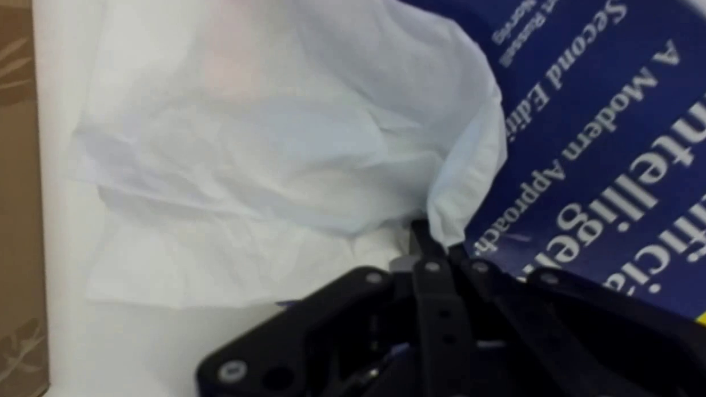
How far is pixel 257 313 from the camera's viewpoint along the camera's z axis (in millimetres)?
246

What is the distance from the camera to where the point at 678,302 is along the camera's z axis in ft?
0.507

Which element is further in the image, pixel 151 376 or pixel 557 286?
pixel 151 376

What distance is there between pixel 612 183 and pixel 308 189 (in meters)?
0.111

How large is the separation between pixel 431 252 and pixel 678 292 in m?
0.096

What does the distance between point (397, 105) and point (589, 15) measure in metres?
0.067

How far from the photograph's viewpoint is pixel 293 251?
0.580 ft

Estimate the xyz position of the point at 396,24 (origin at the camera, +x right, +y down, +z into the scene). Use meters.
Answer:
(0.015, -0.060, 0.145)

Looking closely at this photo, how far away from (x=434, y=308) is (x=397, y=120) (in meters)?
0.083

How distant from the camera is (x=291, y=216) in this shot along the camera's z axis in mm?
174

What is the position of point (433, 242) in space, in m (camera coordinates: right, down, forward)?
(0.028, 0.015, 0.146)

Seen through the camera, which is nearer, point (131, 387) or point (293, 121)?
point (293, 121)

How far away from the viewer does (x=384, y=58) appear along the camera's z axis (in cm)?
15.0

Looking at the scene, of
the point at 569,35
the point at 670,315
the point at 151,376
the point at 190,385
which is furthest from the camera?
the point at 151,376

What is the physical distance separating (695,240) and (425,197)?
94 millimetres

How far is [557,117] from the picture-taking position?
5.70 inches

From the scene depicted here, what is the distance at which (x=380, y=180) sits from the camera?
0.536 feet

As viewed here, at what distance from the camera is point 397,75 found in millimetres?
151

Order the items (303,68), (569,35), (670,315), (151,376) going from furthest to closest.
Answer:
(151,376) → (303,68) → (569,35) → (670,315)

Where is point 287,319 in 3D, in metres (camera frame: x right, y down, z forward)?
(-0.016, 0.029, 0.102)

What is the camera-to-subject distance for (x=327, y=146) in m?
0.162

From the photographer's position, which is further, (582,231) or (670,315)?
(582,231)

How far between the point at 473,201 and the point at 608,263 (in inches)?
2.22
